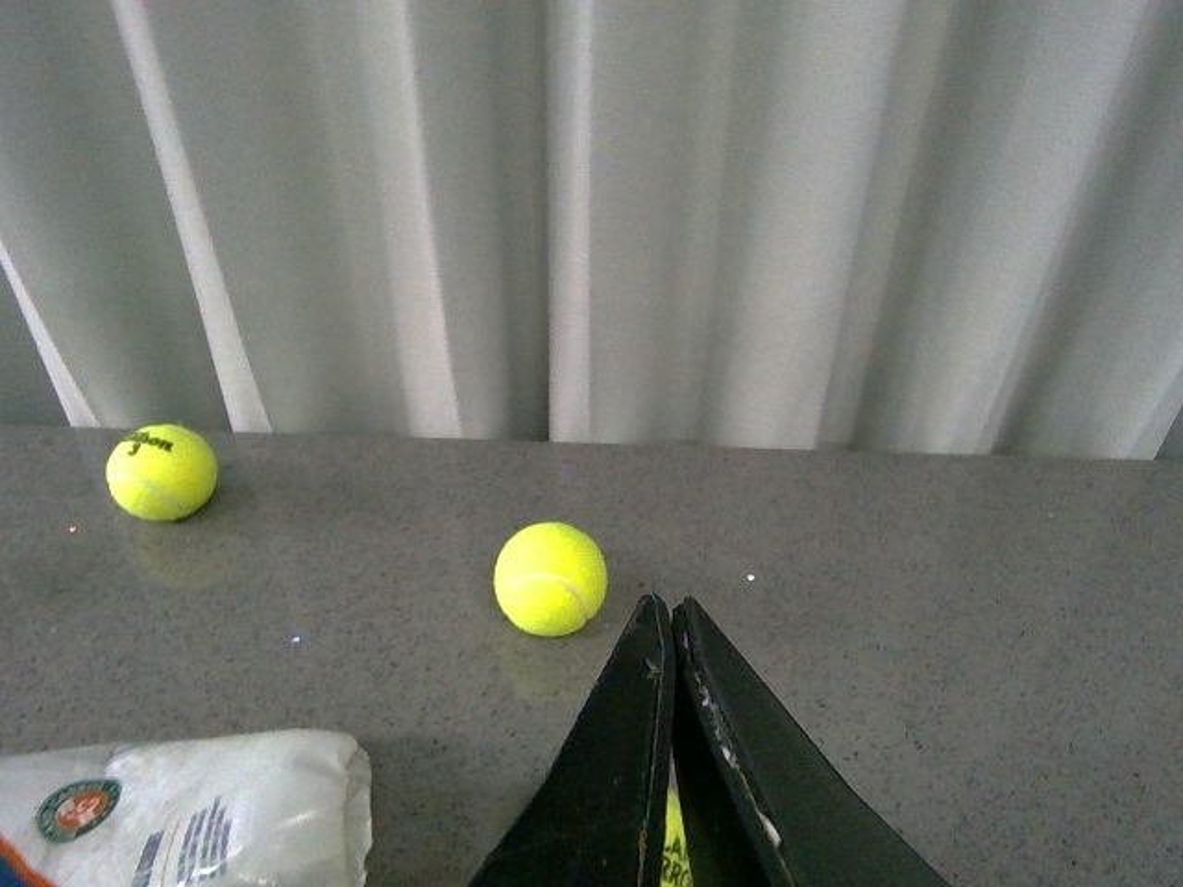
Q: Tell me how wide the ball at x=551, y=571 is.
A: about 67 mm
